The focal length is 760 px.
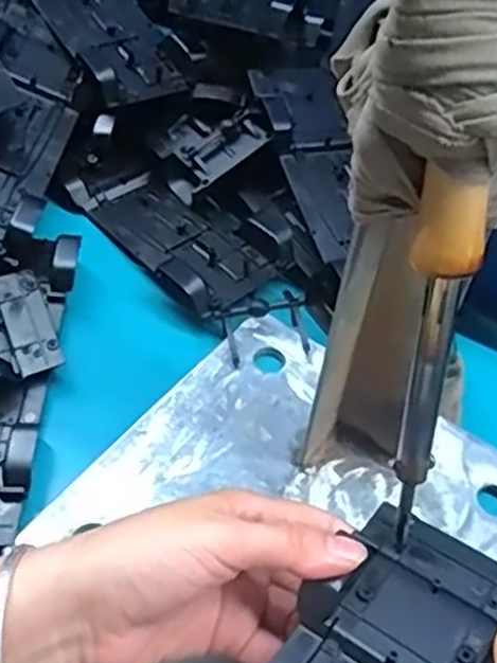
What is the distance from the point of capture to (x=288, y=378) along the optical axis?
0.42 metres

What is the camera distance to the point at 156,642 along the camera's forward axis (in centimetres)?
27.4

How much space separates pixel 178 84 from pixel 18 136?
10.9 cm

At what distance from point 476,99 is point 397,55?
2.5cm

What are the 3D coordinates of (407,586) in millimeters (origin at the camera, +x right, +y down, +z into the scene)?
(60, 96, 284)

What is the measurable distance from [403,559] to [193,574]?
3.42 inches

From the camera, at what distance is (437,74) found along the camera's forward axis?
20.6cm

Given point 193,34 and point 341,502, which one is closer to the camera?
point 341,502

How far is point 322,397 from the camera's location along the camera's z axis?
0.34 meters

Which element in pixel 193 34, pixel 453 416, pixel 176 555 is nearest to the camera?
pixel 176 555

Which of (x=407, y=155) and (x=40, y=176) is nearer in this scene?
(x=407, y=155)

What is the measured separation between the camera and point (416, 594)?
0.28 meters

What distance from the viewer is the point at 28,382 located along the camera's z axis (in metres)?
0.40

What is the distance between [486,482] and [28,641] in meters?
0.23

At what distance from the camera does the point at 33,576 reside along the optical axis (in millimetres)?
259

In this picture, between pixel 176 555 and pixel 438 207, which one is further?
pixel 176 555

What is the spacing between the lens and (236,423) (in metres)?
0.40

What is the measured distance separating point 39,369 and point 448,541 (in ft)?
0.74

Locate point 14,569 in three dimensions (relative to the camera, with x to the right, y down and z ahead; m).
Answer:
(-0.081, 0.082, 0.261)

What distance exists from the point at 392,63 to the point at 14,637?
0.717 feet

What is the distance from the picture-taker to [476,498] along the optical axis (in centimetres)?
37.6

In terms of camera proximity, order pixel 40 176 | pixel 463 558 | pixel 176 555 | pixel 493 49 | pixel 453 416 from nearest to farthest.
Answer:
pixel 493 49
pixel 176 555
pixel 463 558
pixel 453 416
pixel 40 176

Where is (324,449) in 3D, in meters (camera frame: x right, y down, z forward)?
(0.039, 0.060, 0.383)
